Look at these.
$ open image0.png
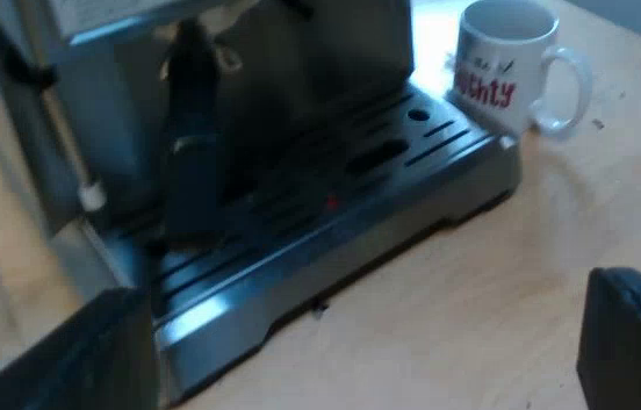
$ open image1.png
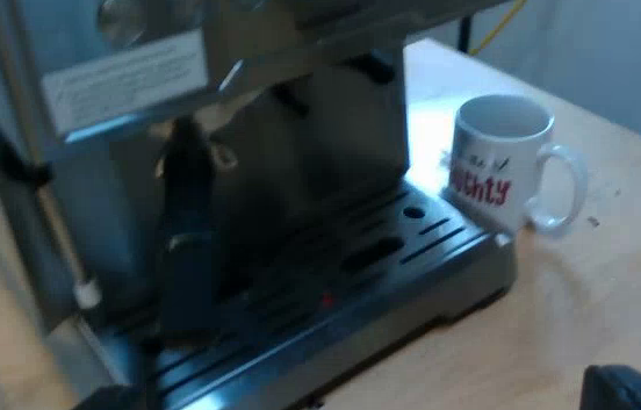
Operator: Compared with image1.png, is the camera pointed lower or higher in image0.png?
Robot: lower
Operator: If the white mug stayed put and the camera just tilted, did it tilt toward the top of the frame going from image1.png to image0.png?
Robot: no
